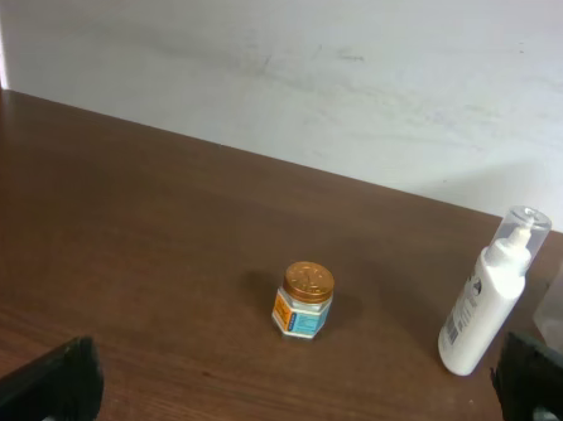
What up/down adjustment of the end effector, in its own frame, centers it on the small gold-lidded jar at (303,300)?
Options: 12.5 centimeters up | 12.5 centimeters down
12.5 centimeters down
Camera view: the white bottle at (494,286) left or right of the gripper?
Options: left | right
right
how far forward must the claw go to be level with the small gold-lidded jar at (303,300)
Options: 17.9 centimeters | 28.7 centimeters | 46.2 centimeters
17.9 centimeters
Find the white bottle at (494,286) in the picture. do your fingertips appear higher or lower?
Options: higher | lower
lower
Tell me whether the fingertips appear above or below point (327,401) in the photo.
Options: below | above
above
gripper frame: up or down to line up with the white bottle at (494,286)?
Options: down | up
down
